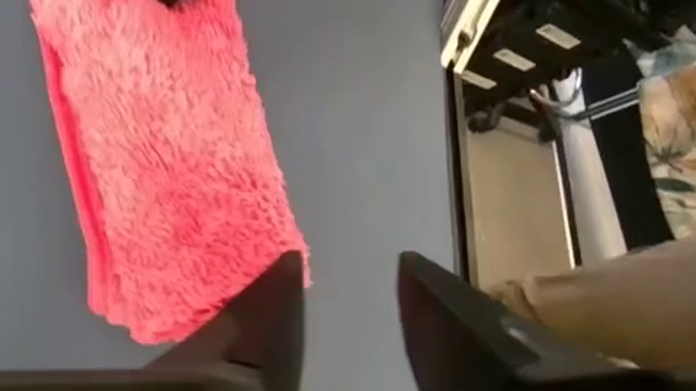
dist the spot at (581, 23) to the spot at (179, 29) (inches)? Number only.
15.0
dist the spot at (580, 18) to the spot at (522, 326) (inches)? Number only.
16.5
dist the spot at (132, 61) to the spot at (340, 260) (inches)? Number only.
4.6
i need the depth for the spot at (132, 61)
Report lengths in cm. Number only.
14.9
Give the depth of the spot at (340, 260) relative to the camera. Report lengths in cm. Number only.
21.2
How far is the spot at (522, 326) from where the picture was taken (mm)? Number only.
73
